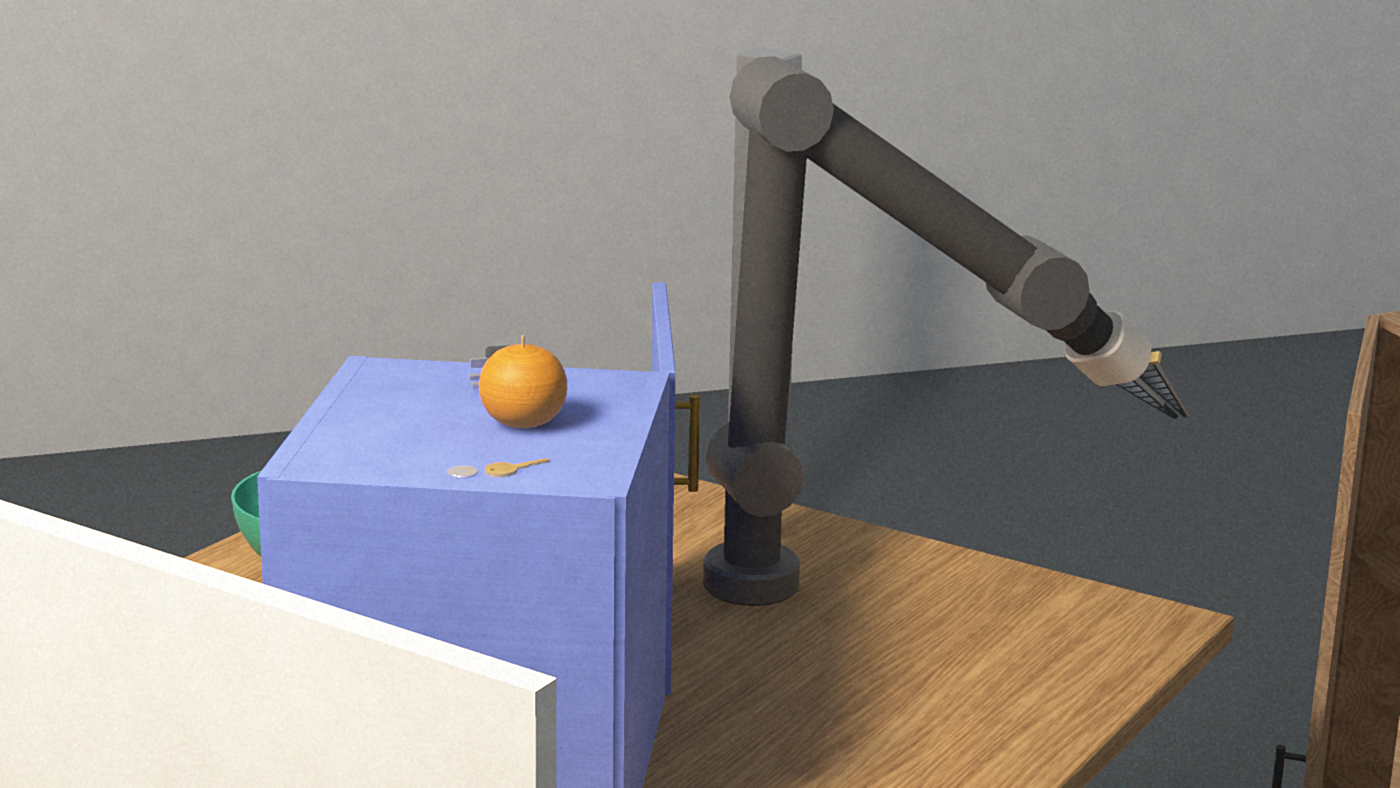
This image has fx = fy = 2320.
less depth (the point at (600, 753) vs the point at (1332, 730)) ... The point at (600, 753)
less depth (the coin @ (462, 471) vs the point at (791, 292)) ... The coin @ (462, 471)
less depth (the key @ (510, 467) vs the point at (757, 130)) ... The key @ (510, 467)
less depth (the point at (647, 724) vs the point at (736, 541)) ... The point at (647, 724)
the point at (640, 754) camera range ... 2.02 meters
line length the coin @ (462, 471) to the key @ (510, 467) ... 0.04 meters
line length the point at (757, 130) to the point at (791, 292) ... 0.17 meters
